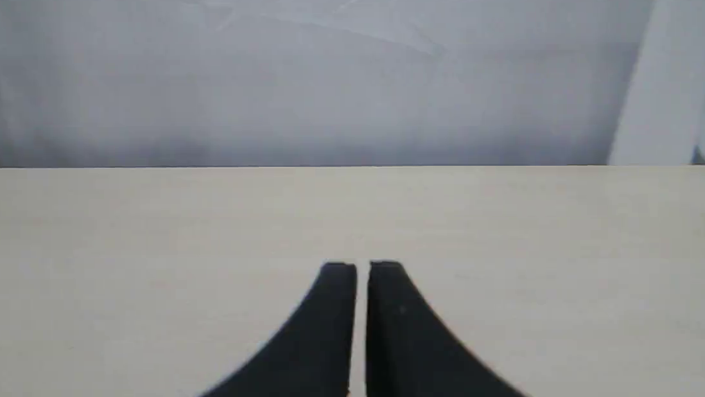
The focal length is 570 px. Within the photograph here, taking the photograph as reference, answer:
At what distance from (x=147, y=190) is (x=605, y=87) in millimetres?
559

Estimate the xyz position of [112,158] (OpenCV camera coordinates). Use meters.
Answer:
(-0.315, -0.053, 0.755)

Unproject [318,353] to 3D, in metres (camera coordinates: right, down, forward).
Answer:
(-0.005, 0.021, 0.080)

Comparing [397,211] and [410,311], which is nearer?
[410,311]

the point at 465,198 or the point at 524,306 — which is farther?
the point at 465,198

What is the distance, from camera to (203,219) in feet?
1.974

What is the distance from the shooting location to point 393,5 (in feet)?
2.142

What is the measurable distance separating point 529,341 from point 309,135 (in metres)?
0.404

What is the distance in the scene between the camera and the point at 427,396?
69 mm

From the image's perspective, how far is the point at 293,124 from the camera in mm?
728

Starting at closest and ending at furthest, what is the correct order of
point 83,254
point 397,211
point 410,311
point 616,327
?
point 410,311, point 616,327, point 83,254, point 397,211

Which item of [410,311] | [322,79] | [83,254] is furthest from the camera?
[322,79]

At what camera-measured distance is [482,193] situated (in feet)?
2.147

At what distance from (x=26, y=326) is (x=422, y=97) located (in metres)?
0.481

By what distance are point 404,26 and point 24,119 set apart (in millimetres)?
493

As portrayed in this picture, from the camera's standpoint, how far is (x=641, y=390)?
382 millimetres

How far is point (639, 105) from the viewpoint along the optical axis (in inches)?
27.84

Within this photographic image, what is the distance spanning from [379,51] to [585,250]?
322 millimetres

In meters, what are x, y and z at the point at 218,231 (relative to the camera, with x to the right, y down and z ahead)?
(-0.134, 0.033, 0.579)

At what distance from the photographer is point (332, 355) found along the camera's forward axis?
0.079 m

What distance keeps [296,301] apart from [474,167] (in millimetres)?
341

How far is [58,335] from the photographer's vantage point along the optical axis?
0.437 m

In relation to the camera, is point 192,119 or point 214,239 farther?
point 192,119
